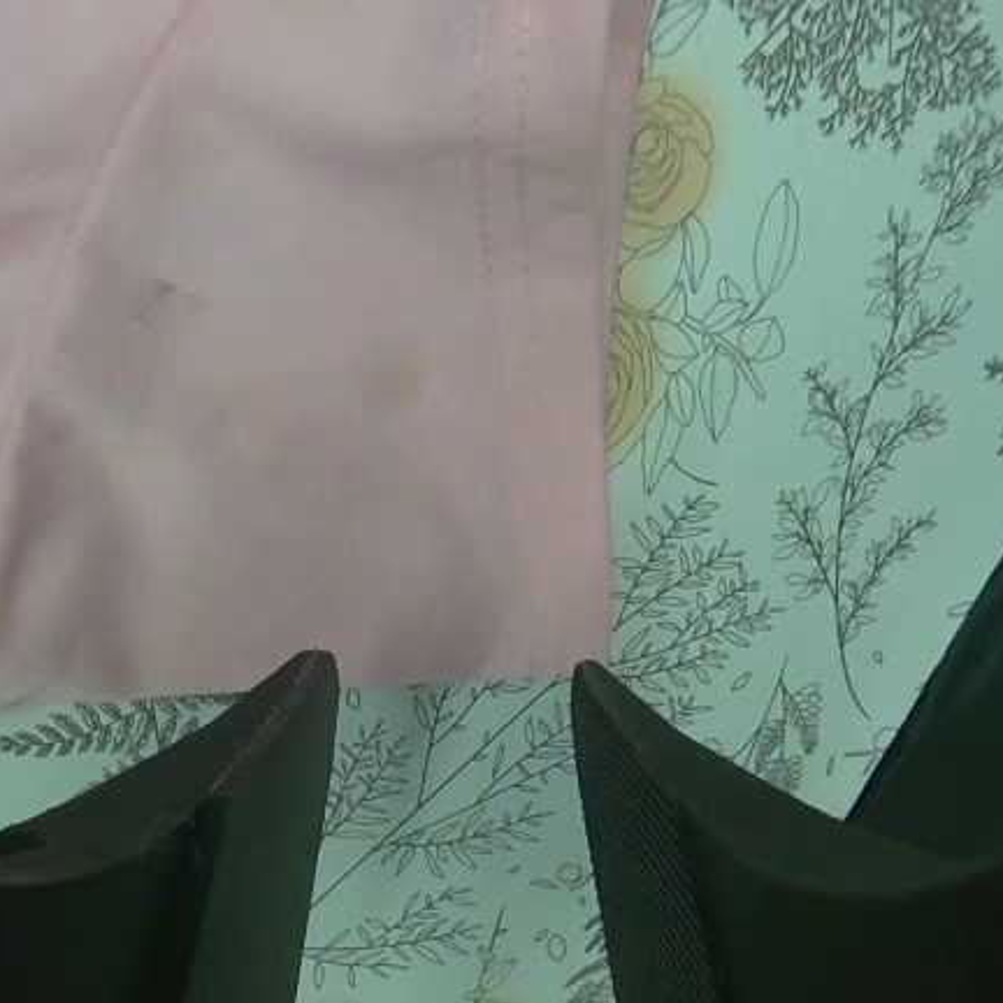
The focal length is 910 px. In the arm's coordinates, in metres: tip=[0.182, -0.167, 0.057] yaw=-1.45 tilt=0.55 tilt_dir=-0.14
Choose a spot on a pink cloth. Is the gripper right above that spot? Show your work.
Pink cloth: pixel (172, 326)
Going straight down, the gripper lands at: (418, 583)
Gap right in the image ≈ -0.044 m
Gap up in the image ≈ 0.052 m
Image right, in the arm's axes = (cos(yaw), sin(yaw)) = (cos(-1.45), sin(-1.45)) = (0.121, -0.993)
Image up, in the arm's axes = (-sin(yaw), cos(yaw)) = (0.993, 0.121)
Move = gap right × image right + gap up × image up = -0.044 × (0.121, -0.993) + 0.052 × (0.993, 0.121) = (0.046, 0.050) m
Goal = tip + move = (0.182, -0.167) + (0.046, 0.050) = (0.228, -0.117) m
Length of the move = √(0.046² + 0.050²) = 0.068 m
Lined up (within 0.02 m)? 0.068 ≥ 0.02, so no
